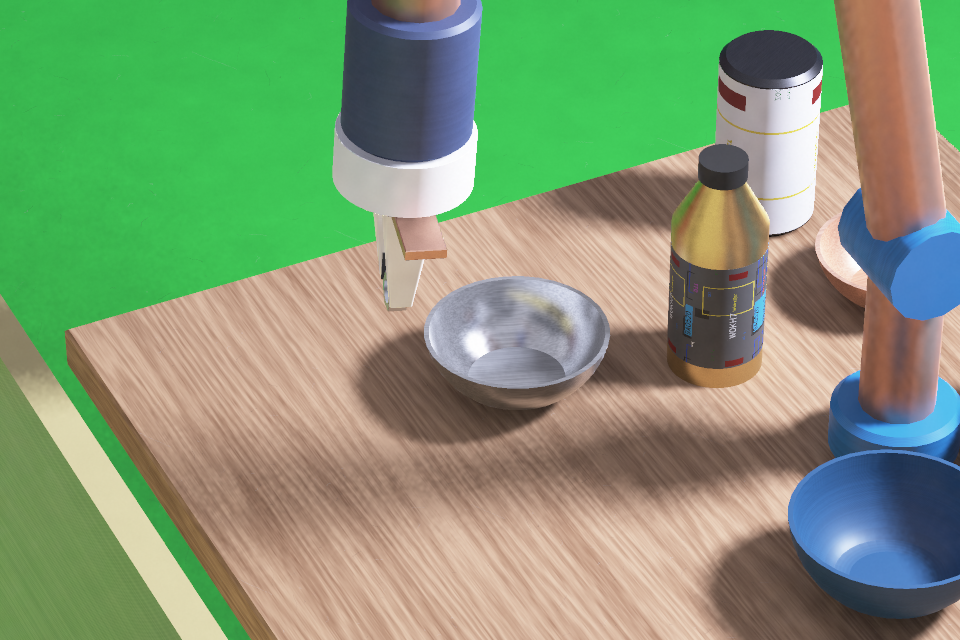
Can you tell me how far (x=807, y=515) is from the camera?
6.941ft

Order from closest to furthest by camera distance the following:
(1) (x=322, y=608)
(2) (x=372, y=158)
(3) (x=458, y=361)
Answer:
(2) (x=372, y=158) → (1) (x=322, y=608) → (3) (x=458, y=361)

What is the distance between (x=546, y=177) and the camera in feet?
13.10

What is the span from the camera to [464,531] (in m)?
2.15

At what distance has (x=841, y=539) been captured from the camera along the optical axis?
213.1 cm

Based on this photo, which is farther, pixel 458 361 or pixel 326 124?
pixel 326 124

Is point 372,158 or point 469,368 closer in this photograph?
point 372,158

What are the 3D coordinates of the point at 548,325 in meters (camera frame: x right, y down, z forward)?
(0.043, 0.003, 2.287)

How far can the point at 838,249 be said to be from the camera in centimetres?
234.8

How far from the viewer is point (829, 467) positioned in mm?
2123

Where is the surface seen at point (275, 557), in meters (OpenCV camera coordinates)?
(-0.119, 0.138, 2.134)

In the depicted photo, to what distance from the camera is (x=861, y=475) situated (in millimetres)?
2135

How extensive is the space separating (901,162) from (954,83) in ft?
6.93

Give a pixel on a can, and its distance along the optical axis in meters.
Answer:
[773,119], 2.328 meters

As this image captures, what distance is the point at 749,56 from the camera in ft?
7.67

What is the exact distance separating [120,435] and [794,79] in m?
0.48

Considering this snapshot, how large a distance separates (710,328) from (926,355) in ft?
0.49

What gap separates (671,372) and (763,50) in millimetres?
224
